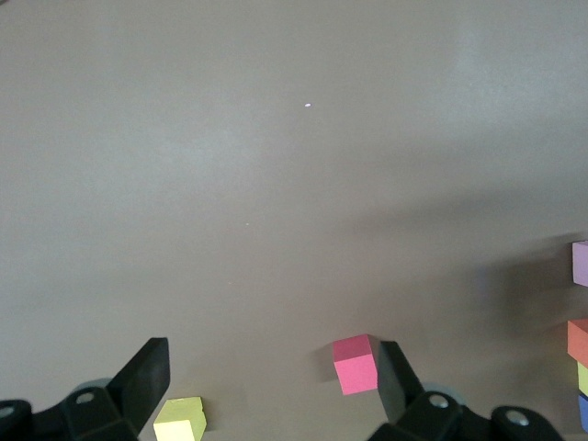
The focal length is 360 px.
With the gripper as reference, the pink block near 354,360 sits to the right.
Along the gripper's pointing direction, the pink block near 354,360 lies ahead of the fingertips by 0.36m.
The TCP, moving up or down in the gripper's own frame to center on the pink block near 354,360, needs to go 0.18m down.
